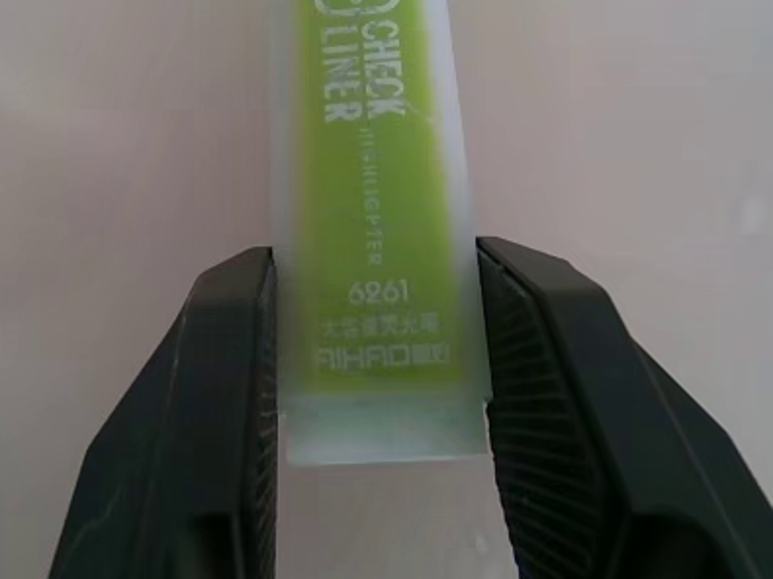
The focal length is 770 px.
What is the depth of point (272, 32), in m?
0.100
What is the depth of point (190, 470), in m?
0.061
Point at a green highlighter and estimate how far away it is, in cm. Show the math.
Pixel: (368, 126)
Opposite edges: (279, 100), (457, 95)
Size in pixels = sqrt((457 - 279)**2 + (100 - 95)**2) = 178 px
True size ~ 2.2 cm
Distance = focal length * true size / size in pixels = 770 * 2.2 / 178 = 9.5 cm
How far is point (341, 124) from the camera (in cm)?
9.1
